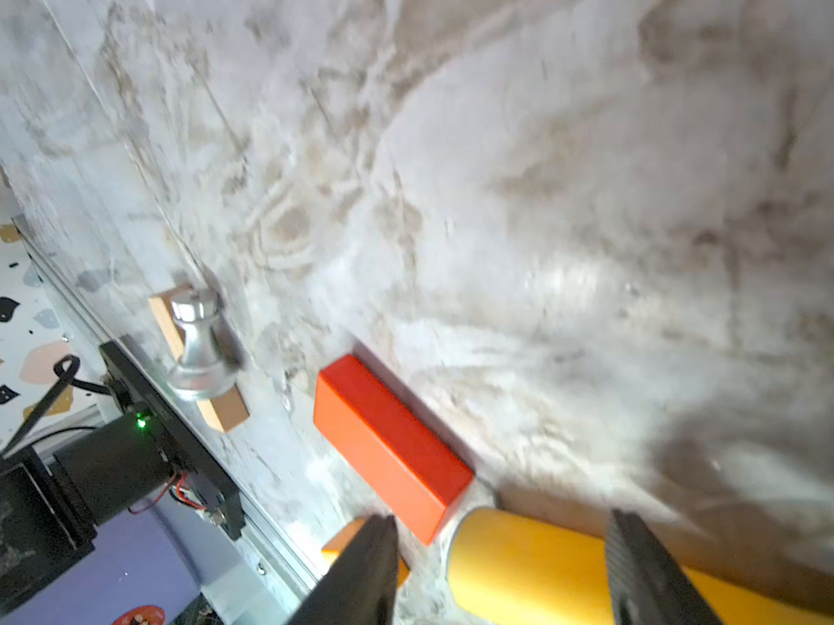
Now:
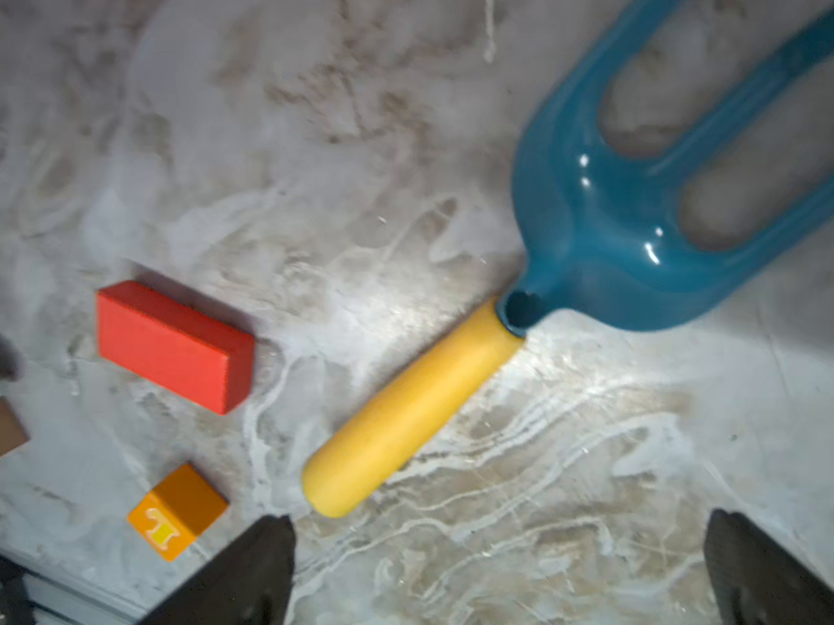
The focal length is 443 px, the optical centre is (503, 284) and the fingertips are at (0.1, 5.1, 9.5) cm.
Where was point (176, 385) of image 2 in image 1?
[388, 498]
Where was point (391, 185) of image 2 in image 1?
[757, 433]
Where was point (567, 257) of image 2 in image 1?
out of view
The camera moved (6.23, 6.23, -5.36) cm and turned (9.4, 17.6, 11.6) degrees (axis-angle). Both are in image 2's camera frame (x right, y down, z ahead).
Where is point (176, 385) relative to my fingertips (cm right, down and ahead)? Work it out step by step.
Match in image 1: (388, 498)
Lens distortion: small
Without the rotation = (388, 498) rotated by (-9.4, -17.6, -11.6) degrees = (271, 675)
Shift in y = 675 - 385 = 290 px
Pixels from centre = 675 - 284 = 391 px
Depth = (focal length * move down - pixels from centre * move ahead) / shift = (443 * 6.23 - 391 * (-5.36)) / 290 = (2759.89 - (-2095.76)) / 290 = 4855.65 / 290 = 16.7 cm
Right of the camera ~ -12.3 cm
Down from the camera ~ 3.6 cm
From the fingertips = (right, down, depth) - fingertips = (-12.3, 3.6, 16.7) - (0.1, 5.1, 9.5) = (-12.4, -1.5, 7.2) cm
Between the fingers? no
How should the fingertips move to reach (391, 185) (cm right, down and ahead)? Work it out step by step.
Match in image 1: (757, 433)
Lens distortion: small
Without the rotation = (757, 433) rotated by (-9.4, -17.6, -11.6) degrees = (637, 455)
Shift in y = 455 - 185 = 270 px
Pixels from centre = 455 - 284 = 171 px
Depth = (focal length * move down - pixels from centre * move ahead) / shift = (443 * 6.23 - 171 * (-5.36)) / 270 = (2759.89 - (-916.56)) / 270 = 3676.45 / 270 = 13.6 cm
Right of the camera ~ -3.4 cm
Down from the camera ~ -2.8 cm
From the fingertips = (right, down, depth) - fingertips = (-3.4, -2.8, 13.6) - (0.1, 5.1, 9.5) = (-3.5, -7.9, 4.1) cm
Between the fingers? no
